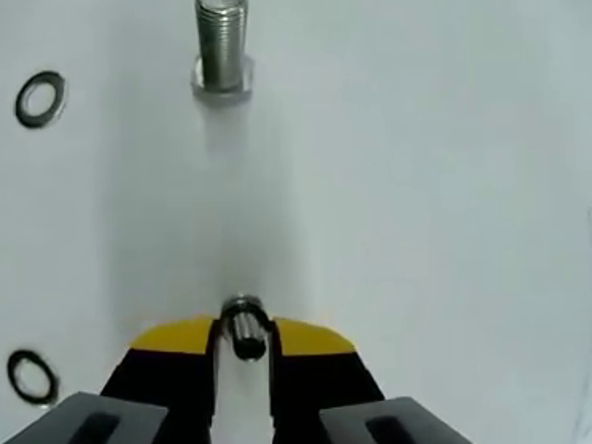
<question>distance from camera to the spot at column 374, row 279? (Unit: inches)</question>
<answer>About 6.4 in.</answer>
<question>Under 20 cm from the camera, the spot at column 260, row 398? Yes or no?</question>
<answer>yes</answer>
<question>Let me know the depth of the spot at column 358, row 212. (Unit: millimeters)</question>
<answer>Around 165 mm.</answer>
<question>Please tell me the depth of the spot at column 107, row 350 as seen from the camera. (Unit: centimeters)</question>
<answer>Roughly 13.5 cm.</answer>
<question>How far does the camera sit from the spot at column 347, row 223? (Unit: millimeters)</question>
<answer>Depth: 163 mm.</answer>
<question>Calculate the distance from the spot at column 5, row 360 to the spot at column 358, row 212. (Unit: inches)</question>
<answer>Roughly 8.0 in.</answer>
